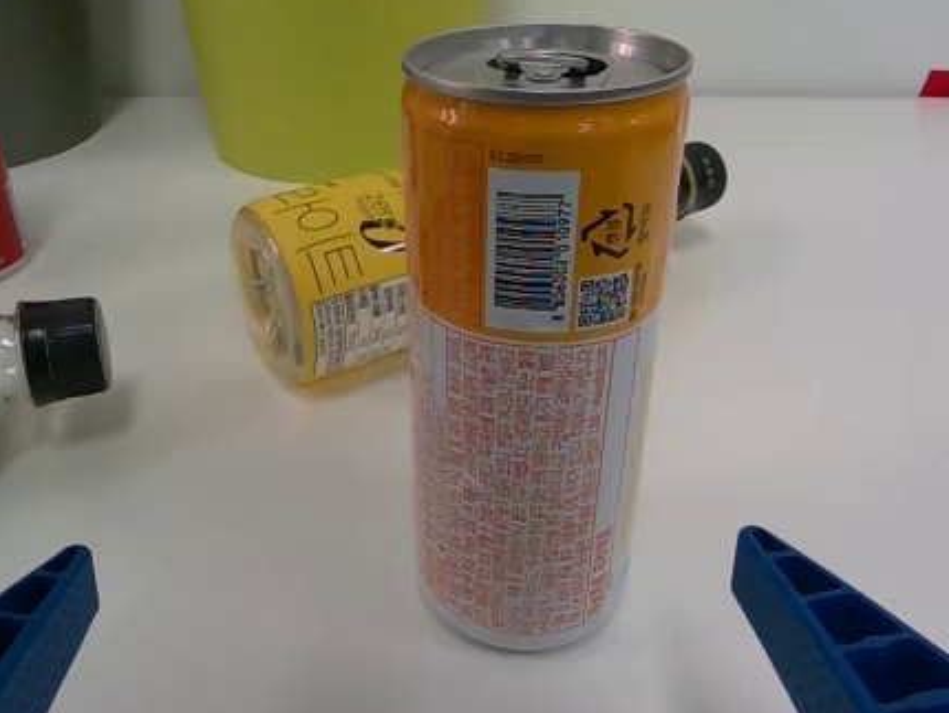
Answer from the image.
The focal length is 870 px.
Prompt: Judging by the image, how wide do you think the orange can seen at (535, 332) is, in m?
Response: 0.048 m.

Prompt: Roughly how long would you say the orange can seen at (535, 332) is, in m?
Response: 0.138 m.

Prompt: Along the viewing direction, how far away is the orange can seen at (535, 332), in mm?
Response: 156 mm.

